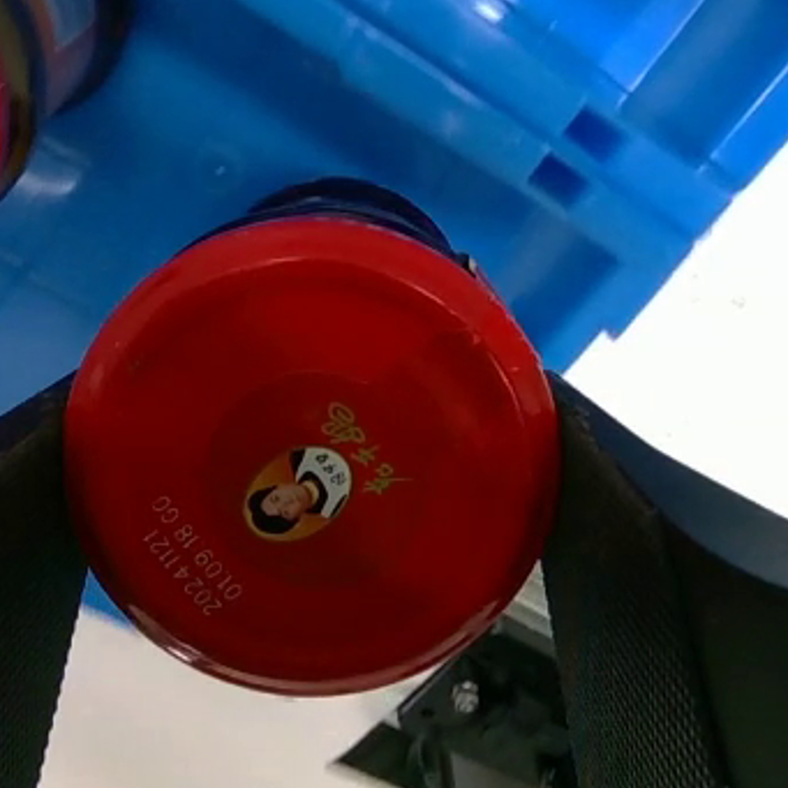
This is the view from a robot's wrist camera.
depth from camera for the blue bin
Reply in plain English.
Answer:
The distance between the lens and the blue bin is 0.160 m.
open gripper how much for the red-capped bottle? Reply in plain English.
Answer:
The red-capped bottle has a width of 0.066 m.
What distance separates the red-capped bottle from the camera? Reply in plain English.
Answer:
The red-capped bottle appears at a camera distance of 0.120 m.
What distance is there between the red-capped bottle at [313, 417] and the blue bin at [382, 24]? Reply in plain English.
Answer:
The vector from the red-capped bottle to the blue bin has a length of 0.076 m.
